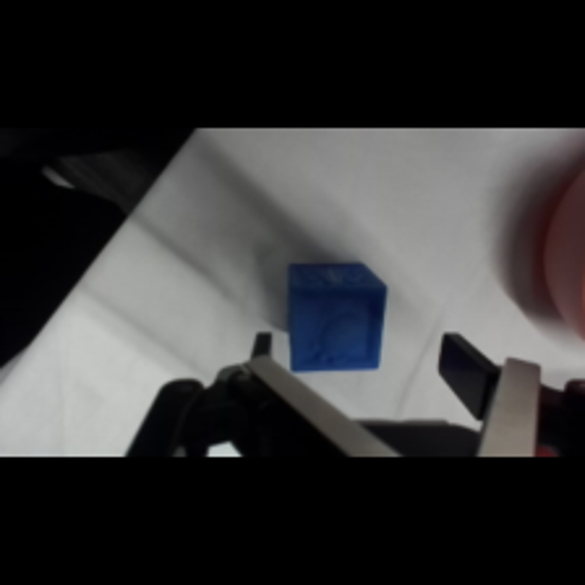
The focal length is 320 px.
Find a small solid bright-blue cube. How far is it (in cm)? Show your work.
Location: (335, 312)
Endpoints: (291, 318), (382, 318)
Span in the image = 382 - 291 = 91 px
Actual span ≈ 5.5 cm
Distance = focal length × actual span / span in the image = 320 × 5.5 / 91 = 19.3 cm
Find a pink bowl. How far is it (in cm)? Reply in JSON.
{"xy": [565, 244], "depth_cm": 19.1}
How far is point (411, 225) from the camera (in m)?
0.221
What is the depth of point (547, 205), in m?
0.221
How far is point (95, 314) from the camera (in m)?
0.231
